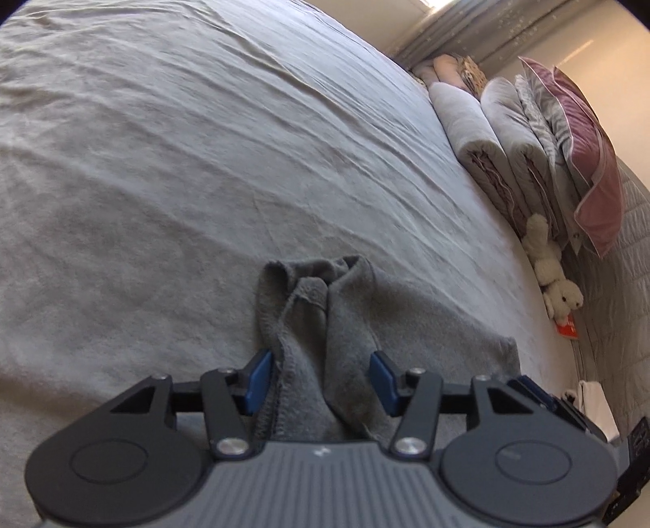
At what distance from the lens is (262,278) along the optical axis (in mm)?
178

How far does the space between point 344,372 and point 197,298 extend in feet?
0.282

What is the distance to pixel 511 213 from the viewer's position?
79.5 centimetres

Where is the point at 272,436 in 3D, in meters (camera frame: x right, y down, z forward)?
(-0.022, 0.068, 0.124)

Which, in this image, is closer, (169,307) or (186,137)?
(169,307)

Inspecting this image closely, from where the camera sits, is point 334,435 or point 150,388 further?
point 334,435

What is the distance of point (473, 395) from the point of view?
0.082m

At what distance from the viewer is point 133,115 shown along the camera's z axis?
0.163m

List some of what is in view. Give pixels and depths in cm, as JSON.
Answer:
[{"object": "soft grey fleece garment", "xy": [325, 325], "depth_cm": 16.6}]

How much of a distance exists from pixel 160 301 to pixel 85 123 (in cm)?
14.1

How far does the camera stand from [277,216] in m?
0.210

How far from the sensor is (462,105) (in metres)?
0.821

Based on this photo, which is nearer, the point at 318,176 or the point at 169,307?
the point at 169,307

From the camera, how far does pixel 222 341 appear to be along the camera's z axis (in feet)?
0.475

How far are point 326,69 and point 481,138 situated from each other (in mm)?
473

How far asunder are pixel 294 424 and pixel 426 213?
34.2 centimetres

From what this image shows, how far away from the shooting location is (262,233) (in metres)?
0.194

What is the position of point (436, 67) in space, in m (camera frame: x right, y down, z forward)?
(0.810, -1.520, 1.600)
